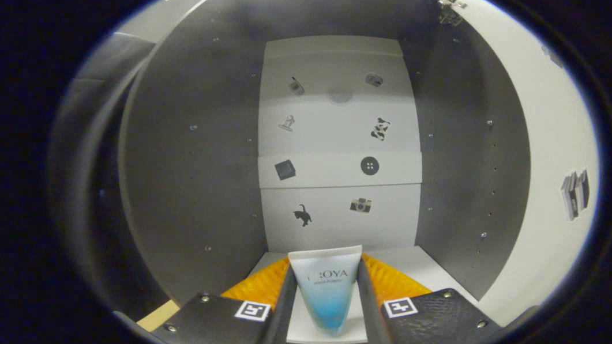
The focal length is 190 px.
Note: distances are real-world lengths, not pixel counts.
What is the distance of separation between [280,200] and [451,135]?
338mm

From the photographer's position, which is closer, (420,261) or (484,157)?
(484,157)

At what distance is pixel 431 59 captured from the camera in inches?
8.81

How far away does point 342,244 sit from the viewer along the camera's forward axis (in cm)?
35.6

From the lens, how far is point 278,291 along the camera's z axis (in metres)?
0.082

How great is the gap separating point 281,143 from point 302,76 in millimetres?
182

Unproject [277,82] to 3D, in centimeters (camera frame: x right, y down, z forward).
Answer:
(-7.1, -23.4, 38.3)

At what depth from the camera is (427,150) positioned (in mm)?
307

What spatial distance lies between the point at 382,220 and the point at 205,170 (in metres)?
0.329

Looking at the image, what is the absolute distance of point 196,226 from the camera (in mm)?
180

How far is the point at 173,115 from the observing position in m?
0.151

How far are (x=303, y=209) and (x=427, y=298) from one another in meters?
0.323

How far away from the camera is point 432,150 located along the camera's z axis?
287 millimetres

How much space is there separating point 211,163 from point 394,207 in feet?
1.103

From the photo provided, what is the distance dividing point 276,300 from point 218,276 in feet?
0.577

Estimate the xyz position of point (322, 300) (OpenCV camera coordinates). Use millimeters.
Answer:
(8, 106, 106)

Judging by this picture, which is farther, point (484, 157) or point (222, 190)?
point (222, 190)

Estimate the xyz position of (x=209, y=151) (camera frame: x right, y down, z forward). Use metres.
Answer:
(-0.125, -0.032, 0.220)

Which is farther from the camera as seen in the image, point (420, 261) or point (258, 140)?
point (258, 140)

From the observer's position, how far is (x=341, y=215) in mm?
358

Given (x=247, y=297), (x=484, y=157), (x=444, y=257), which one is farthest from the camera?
(x=444, y=257)

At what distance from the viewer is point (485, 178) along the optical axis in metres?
0.147

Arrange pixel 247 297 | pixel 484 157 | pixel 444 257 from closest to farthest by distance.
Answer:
pixel 247 297 < pixel 484 157 < pixel 444 257
